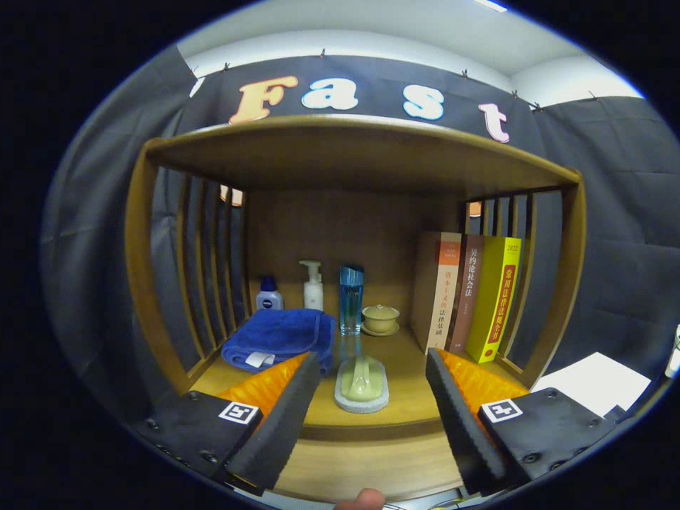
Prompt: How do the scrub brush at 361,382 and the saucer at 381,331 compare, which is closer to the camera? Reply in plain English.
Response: The scrub brush is in front.

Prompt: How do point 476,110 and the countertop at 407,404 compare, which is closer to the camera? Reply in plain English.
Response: The countertop at 407,404 is in front.

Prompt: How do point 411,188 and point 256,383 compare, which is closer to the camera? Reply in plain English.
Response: Point 256,383 is in front.

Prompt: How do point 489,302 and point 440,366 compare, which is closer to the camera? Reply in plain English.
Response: Point 440,366 is in front.

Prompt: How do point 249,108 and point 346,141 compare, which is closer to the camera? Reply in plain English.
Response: Point 346,141 is in front.

